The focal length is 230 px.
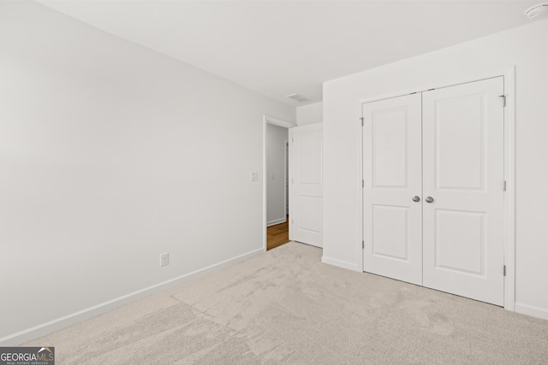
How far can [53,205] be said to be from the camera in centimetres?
183

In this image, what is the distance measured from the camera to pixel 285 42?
2268mm

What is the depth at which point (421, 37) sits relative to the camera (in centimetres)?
220

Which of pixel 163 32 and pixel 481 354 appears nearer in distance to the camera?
pixel 481 354

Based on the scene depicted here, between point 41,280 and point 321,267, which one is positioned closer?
point 41,280

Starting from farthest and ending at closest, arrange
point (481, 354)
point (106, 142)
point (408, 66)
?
point (408, 66)
point (106, 142)
point (481, 354)

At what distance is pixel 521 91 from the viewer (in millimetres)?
2039

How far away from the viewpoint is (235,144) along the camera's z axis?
3.29 metres

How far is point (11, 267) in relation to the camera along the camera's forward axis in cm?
166

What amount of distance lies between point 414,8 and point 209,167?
8.30 ft

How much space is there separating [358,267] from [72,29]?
3750 mm

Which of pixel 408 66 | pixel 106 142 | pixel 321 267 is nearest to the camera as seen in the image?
pixel 106 142

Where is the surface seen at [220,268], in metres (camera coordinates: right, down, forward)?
(-0.70, 1.14, 3.07)

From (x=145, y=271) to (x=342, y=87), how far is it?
3186mm

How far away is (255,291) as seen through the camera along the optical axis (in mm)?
2459

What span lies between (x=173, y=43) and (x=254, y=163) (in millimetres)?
1833

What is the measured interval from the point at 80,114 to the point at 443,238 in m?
3.62

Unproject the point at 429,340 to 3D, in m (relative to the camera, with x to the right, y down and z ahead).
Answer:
(1.14, 1.16, 1.71)

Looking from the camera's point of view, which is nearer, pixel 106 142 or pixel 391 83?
pixel 106 142

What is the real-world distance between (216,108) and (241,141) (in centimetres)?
57

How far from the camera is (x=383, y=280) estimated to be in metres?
2.71

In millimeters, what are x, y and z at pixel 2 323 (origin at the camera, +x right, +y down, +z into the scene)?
(-1890, 985, 1627)

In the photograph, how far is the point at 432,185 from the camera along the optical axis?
248 cm
